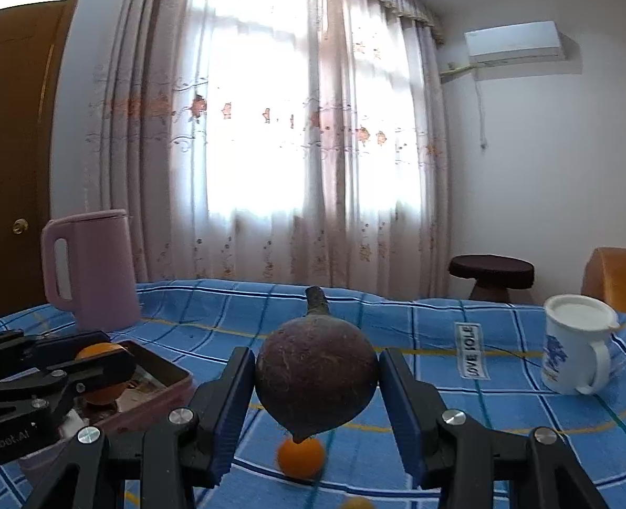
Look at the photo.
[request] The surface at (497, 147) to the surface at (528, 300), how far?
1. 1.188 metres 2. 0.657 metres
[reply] 1.
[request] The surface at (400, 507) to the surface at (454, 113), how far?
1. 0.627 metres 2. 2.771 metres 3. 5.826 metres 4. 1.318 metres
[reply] 2.
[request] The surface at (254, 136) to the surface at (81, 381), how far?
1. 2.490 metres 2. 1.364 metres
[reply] 2.
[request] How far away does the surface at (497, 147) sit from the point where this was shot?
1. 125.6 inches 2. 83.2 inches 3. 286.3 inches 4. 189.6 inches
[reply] 2.
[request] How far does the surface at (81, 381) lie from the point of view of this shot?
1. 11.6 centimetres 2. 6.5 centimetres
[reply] 1.
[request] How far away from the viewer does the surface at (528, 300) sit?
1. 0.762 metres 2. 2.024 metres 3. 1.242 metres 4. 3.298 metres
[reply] 2.
